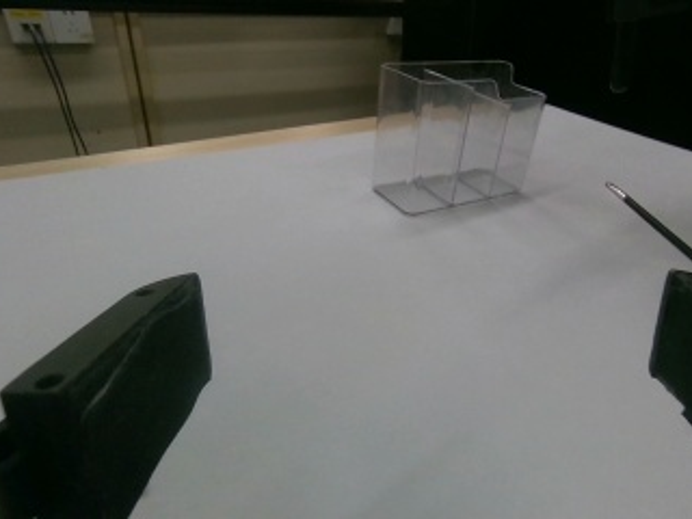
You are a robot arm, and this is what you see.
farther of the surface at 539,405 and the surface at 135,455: surface at 539,405
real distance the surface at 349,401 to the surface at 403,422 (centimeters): 2.6
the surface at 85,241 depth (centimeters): 30.8
